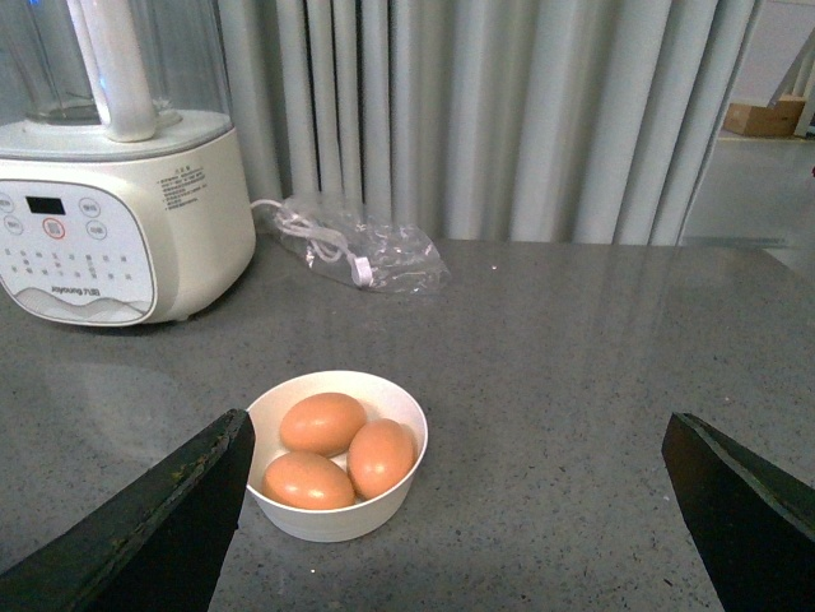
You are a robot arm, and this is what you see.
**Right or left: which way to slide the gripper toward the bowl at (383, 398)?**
left

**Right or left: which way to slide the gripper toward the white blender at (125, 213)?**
left

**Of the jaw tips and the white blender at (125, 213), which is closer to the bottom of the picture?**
the jaw tips

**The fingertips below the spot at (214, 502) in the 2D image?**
no

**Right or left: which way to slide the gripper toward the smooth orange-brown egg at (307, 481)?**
left

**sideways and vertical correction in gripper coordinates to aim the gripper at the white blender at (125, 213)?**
left 23.1 centimetres, down 6.1 centimetres

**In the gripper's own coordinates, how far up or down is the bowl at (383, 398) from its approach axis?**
down 15.9 centimetres

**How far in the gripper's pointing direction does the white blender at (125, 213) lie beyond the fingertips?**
approximately 30.5 centimetres

